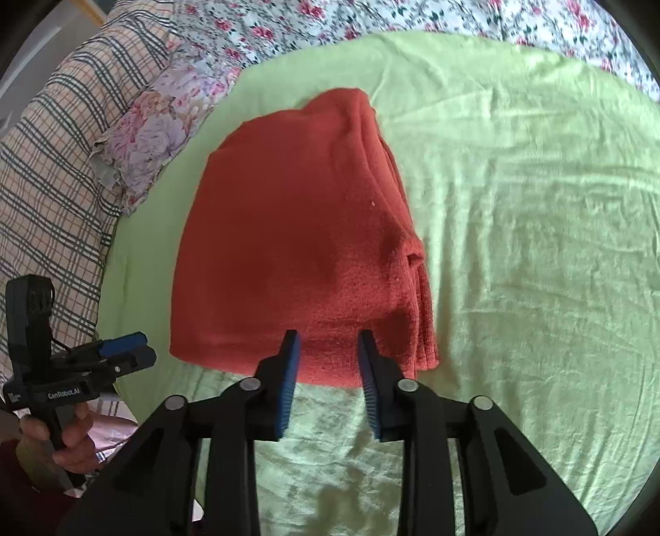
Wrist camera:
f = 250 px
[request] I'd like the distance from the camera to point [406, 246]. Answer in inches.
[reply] 5 inches
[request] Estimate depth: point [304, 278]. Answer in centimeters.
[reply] 16 centimeters
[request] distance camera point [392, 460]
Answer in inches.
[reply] 5 inches
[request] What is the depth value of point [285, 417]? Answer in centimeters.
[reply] 7 centimeters
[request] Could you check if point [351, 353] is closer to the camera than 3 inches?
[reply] No
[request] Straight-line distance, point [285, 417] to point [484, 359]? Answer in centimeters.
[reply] 12 centimeters
